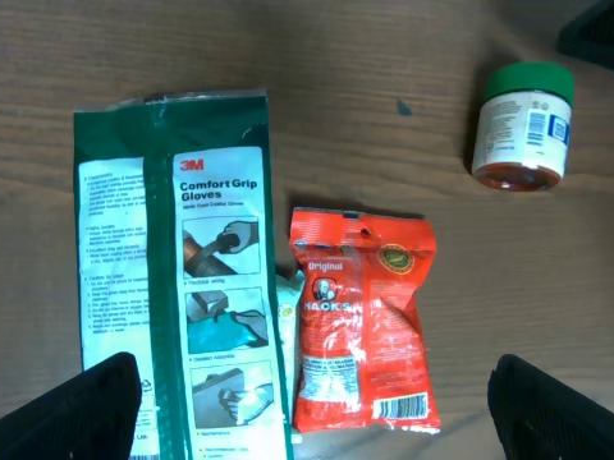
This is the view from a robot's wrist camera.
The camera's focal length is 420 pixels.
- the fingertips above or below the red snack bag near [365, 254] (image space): below
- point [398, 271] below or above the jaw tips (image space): above
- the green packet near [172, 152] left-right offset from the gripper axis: left: 4 inches
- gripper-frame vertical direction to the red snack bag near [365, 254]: down
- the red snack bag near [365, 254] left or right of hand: right
